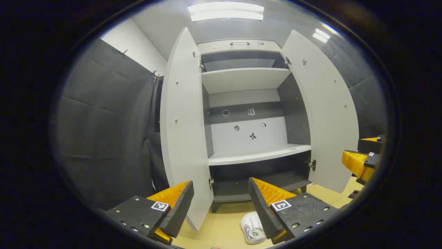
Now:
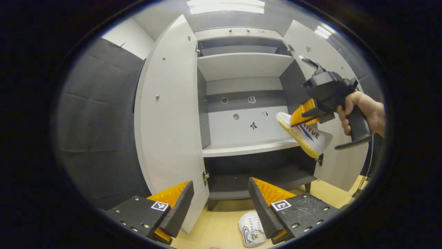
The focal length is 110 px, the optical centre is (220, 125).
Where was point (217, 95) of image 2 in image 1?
[219, 107]
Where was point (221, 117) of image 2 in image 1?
[223, 128]
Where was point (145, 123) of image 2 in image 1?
[170, 141]
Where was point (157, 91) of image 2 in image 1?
[175, 113]
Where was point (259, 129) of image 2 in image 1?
[258, 139]
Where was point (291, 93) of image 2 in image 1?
[288, 105]
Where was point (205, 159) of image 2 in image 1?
[210, 167]
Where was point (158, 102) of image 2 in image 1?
[177, 124]
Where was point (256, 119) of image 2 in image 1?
[255, 129]
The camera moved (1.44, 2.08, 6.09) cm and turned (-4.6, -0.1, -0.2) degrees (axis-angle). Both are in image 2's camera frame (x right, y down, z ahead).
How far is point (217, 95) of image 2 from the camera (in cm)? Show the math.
In image 1: (219, 107)
Lens distortion: too large to triangulate
Depth ≈ 69.5 cm
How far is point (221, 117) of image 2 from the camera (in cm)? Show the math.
In image 1: (223, 128)
Lens distortion: small
Without the rotation = (223, 128) rotated by (4.6, 0.1, 0.2) degrees = (223, 119)
Disparity in x = 223 - 221 = 2 px, too small to triangulate
Depth ≈ 68.8 cm
